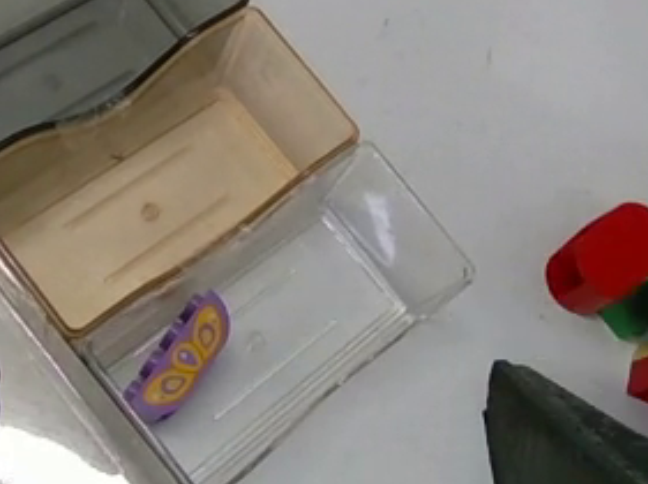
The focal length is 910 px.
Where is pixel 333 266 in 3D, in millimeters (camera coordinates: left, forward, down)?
(-4, 456, 12)

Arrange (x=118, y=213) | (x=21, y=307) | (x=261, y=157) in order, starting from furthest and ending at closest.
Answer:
1. (x=261, y=157)
2. (x=118, y=213)
3. (x=21, y=307)

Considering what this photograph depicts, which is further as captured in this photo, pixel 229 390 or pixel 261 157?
pixel 261 157

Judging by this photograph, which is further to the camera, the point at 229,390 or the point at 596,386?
the point at 596,386

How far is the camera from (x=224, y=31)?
0.417 meters

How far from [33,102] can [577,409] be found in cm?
37.2

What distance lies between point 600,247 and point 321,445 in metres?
0.176

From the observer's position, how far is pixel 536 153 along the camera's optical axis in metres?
0.518

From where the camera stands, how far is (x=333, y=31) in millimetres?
504

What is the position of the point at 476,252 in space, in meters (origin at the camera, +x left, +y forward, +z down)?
(-0.080, 0.485, 0.006)

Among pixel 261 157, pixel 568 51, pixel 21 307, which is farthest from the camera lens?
pixel 568 51

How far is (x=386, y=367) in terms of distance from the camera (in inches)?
17.60

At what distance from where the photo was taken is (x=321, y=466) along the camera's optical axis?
1.380 feet

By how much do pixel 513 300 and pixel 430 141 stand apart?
9.7 centimetres

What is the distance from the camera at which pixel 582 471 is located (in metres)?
0.104

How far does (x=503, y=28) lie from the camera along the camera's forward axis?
541 mm

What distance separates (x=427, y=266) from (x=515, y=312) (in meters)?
0.078

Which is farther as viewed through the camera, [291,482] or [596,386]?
[596,386]

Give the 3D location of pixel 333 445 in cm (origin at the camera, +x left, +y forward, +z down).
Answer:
(-0.4, 42.6, 9.6)

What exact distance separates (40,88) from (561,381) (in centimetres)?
30.2

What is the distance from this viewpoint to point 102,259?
420mm

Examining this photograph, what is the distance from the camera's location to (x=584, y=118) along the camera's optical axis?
0.537 meters

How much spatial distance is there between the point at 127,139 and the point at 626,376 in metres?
0.287
